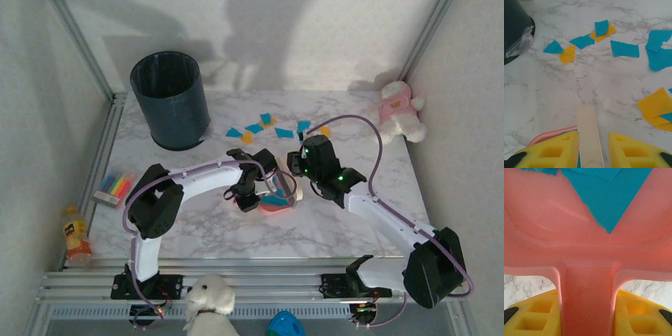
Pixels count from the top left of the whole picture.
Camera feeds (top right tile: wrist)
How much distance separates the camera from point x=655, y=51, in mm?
Maybe 302 millimetres.
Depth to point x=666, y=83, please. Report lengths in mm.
Point x=666, y=83 sits about 268 millimetres away.
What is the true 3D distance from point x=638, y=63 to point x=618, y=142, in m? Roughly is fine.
It comes to 0.26 metres.
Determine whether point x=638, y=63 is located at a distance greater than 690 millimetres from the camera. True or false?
False
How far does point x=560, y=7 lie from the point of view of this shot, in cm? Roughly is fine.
Looks like 47 centimetres.
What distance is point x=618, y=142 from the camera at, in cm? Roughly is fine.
Somewhere near 7 centimetres.
